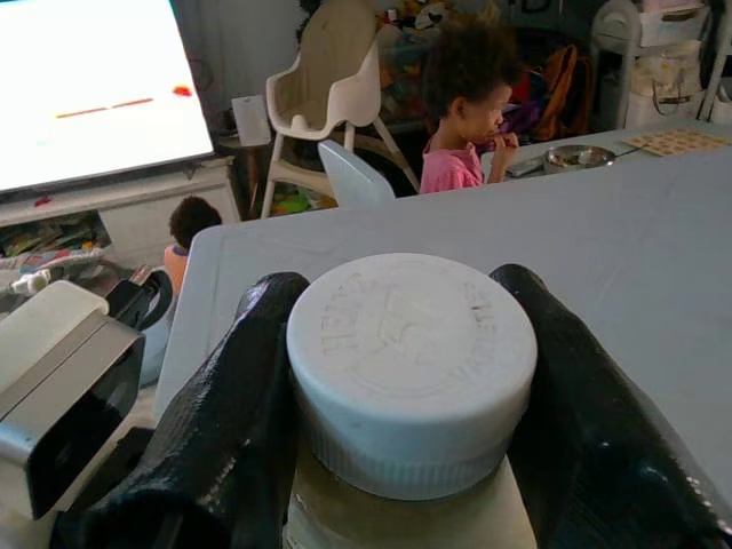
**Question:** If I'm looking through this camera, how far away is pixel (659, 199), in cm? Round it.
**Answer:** 45 centimeters

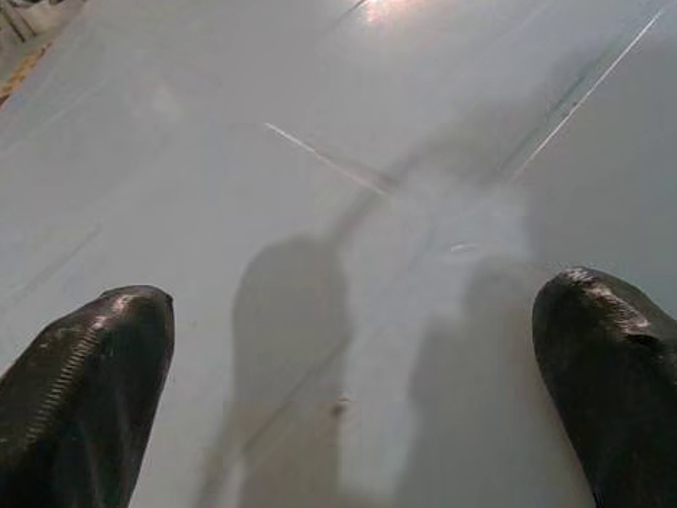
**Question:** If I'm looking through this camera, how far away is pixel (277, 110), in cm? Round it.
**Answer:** 21 centimeters

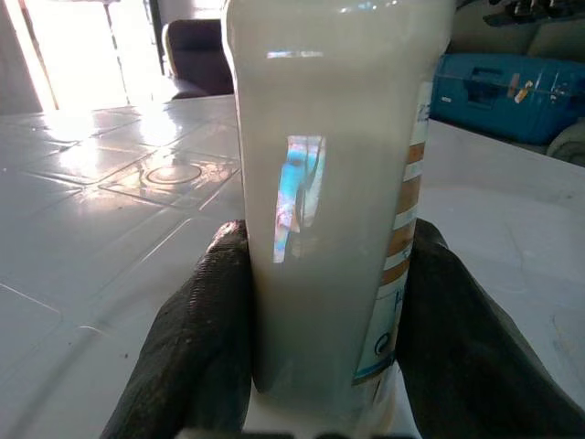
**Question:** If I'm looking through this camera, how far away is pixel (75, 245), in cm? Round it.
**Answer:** 24 centimeters

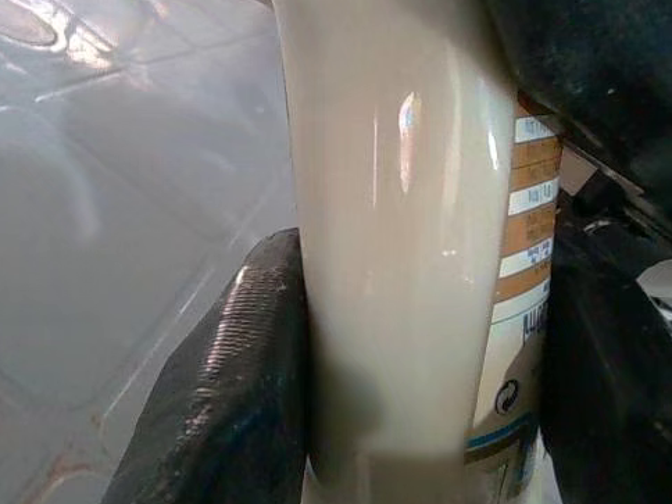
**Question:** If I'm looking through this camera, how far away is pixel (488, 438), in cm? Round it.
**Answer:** 7 centimeters

